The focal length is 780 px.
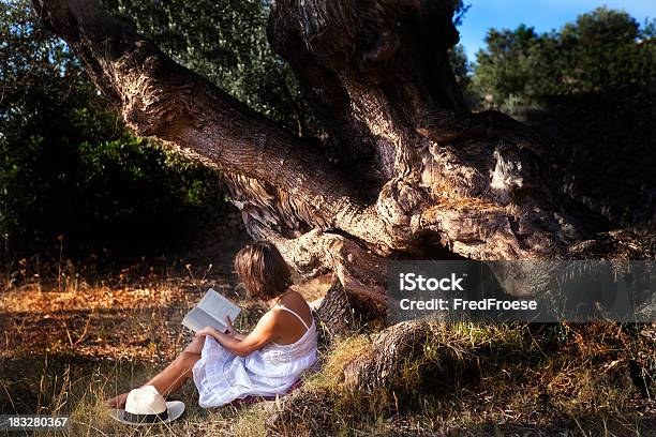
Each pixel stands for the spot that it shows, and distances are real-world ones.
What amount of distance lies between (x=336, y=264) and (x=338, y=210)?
1.59 feet

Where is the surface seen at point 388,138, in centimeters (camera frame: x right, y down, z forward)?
(50, -66, 646)

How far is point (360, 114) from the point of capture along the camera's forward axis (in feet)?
21.6

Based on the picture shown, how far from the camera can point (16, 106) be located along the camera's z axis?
9617 millimetres

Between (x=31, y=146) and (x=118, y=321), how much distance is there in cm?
345

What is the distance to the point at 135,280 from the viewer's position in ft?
33.7

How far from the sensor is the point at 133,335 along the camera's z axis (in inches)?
299

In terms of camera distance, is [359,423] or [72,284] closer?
[359,423]

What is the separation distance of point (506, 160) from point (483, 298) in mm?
1093

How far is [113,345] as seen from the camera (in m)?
7.36

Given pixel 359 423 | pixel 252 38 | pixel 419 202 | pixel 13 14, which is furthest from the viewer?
pixel 252 38

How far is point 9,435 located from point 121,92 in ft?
8.96

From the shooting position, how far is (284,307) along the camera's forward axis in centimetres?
518

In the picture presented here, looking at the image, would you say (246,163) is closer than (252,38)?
Yes

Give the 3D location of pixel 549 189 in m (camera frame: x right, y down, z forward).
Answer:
(1.65, -0.22, 5.80)

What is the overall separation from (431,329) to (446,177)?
1173 millimetres

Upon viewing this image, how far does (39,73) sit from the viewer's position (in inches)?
353

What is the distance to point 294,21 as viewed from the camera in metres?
6.44

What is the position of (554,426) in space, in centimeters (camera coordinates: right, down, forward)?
(141, 130, 485)

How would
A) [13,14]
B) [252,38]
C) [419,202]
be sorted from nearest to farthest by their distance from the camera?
1. [419,202]
2. [13,14]
3. [252,38]

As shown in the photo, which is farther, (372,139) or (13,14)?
(13,14)

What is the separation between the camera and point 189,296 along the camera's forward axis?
9.23 metres

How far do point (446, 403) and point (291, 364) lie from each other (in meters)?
1.07
